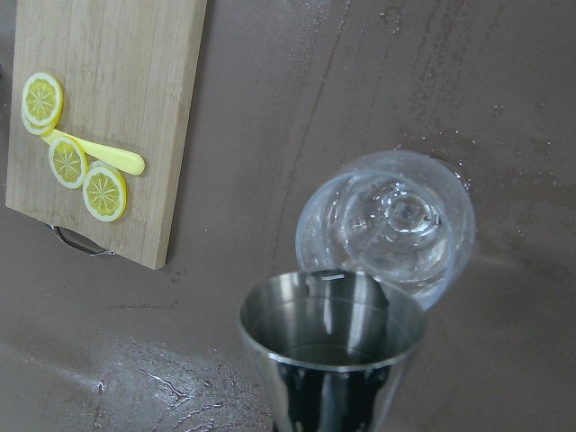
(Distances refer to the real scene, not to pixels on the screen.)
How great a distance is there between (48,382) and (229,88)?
478mm

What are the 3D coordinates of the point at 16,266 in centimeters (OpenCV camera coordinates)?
(-36.5, 6.5, 56.0)

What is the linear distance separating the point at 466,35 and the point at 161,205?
0.310m

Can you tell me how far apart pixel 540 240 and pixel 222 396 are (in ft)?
1.133

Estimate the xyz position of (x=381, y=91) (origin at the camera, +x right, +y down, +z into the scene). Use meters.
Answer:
(0.075, -0.103, 0.340)

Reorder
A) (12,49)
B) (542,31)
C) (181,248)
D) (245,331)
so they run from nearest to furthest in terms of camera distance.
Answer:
(245,331) → (542,31) → (181,248) → (12,49)

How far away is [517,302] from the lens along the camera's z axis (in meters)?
0.324

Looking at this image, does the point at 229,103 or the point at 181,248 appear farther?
the point at 181,248

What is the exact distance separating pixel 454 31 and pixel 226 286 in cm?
30.6

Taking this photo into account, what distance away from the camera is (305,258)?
190 mm

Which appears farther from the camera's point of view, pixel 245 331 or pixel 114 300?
pixel 114 300

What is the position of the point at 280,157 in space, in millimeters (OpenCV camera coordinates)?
(-7, -55, 384)

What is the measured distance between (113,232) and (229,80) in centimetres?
20.7

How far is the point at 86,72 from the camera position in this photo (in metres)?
0.435

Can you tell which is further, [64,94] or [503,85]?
[64,94]

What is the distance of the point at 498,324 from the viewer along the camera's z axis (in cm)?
33.2

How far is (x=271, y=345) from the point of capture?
179mm

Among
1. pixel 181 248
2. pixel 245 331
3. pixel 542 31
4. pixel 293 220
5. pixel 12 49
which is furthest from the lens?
pixel 12 49

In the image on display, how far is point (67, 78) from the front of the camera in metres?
0.447

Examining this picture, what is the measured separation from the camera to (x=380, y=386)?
14.9 cm

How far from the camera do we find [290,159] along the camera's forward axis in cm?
38.0

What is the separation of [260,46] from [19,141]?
322 millimetres

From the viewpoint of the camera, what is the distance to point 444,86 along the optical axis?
0.321m
